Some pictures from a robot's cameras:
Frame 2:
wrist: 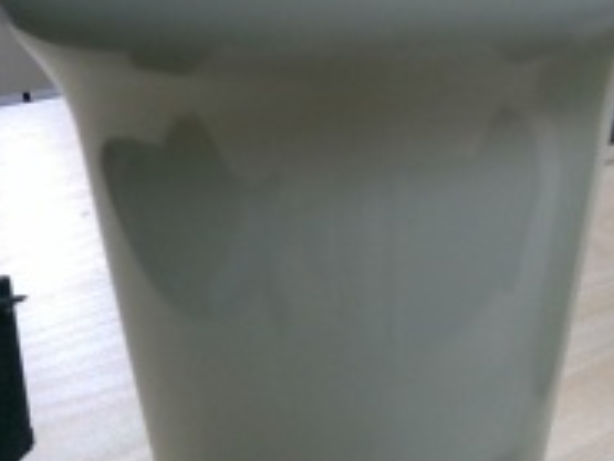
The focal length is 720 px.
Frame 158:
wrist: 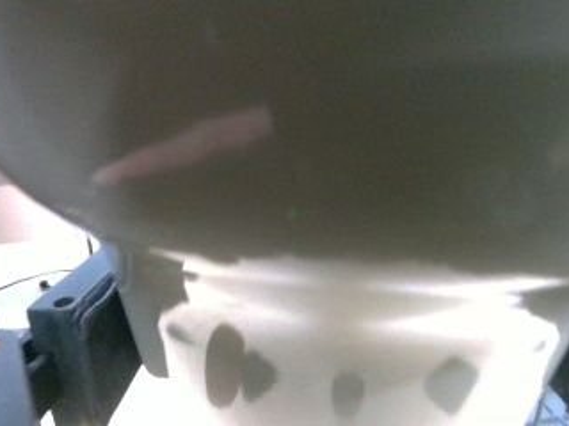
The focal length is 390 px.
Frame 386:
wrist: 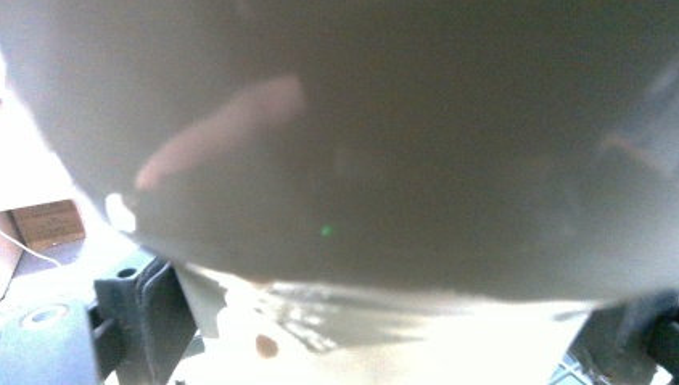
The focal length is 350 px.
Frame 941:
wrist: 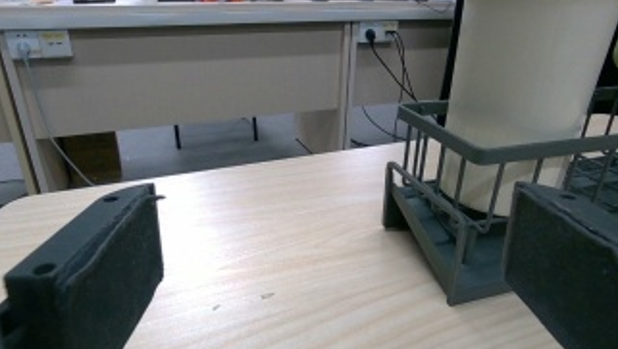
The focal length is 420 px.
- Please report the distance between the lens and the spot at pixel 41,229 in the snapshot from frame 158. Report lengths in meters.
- 1.525 m
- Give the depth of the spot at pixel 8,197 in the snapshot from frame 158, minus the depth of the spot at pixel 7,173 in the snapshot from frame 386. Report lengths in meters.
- 0.320 m
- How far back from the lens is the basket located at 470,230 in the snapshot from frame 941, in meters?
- 0.261 m
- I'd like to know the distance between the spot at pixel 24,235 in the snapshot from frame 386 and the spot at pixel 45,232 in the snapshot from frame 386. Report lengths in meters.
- 0.068 m
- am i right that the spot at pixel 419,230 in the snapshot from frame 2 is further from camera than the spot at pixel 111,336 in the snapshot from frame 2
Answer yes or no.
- no
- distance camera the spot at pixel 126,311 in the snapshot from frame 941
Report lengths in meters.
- 0.078 m
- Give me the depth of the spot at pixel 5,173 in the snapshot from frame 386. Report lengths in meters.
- 1.109 m
